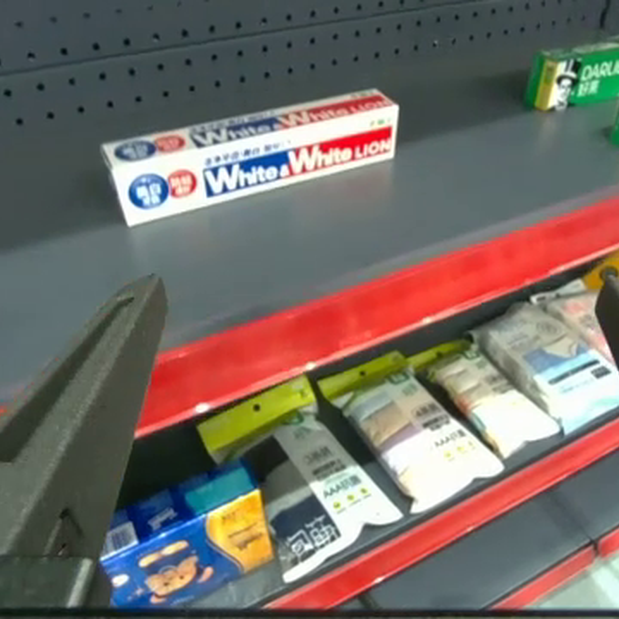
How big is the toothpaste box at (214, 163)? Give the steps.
Real size ≈ 21.5 cm
Endpoints: (115, 185), (396, 125)
Size in pixels = √((396 − 115)² + (185 − 125)²) = 287 px
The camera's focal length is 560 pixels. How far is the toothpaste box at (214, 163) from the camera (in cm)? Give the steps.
Distance from the camera = focal length × real size / size in pixels = 560 × 21.5 / 287 = 42.0 cm
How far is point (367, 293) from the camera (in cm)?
34.9
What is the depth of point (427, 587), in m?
1.032
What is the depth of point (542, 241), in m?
0.402
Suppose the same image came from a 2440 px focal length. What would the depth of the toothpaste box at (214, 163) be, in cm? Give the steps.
Distance from the camera = focal length × real size / size in pixels = 2440 × 21.5 / 287 = 182.8 cm
